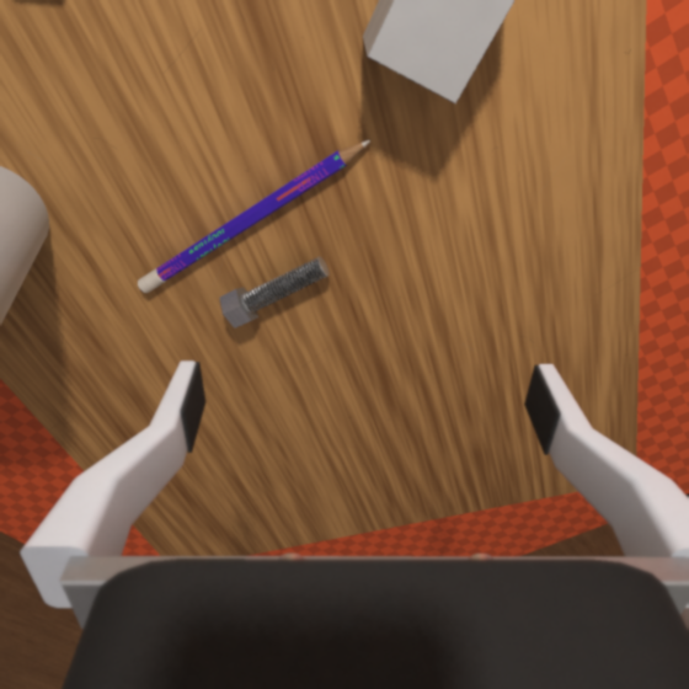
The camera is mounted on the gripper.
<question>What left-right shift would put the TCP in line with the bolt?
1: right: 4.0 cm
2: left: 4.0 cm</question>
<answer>2</answer>
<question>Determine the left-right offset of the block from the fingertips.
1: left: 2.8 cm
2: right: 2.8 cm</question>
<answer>2</answer>
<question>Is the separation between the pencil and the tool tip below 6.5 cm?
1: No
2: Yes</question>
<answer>1</answer>
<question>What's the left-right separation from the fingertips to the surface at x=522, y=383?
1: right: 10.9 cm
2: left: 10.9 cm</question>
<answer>1</answer>
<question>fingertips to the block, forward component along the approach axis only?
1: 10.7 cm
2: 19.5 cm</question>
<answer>1</answer>
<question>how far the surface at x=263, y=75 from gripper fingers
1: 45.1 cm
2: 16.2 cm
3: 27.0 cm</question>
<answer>2</answer>
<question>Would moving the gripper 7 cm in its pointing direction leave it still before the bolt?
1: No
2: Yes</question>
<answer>2</answer>
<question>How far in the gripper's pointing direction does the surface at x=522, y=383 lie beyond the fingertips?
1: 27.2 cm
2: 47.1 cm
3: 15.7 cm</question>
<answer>3</answer>
